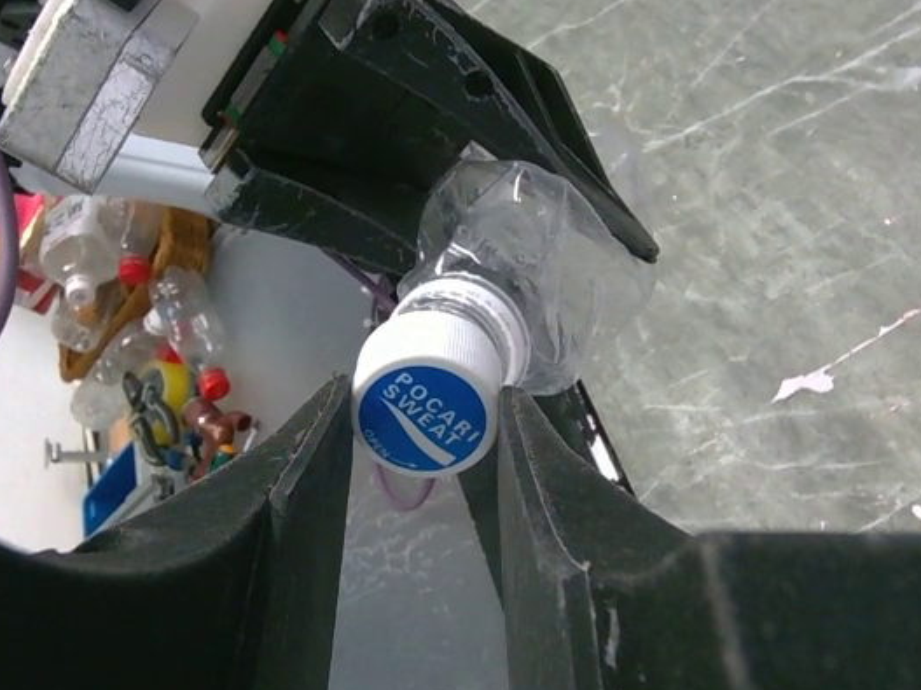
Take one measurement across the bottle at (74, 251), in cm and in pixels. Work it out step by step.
Physical size ≈ 8.1 cm
Edge pixels: (40, 249), (115, 254)
Size in the image = √((115 - 40)² + (254 - 249)²) = 75 px
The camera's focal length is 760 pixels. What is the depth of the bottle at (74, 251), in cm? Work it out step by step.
Depth = focal length × physical size / size in the image = 760 × 8.1 / 75 = 82.1 cm
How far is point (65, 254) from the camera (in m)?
0.862
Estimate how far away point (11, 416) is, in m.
2.799
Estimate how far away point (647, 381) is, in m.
0.482
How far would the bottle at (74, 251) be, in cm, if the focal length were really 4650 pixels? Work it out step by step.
Depth = focal length × physical size / size in the image = 4650 × 8.1 / 75 = 502.2 cm
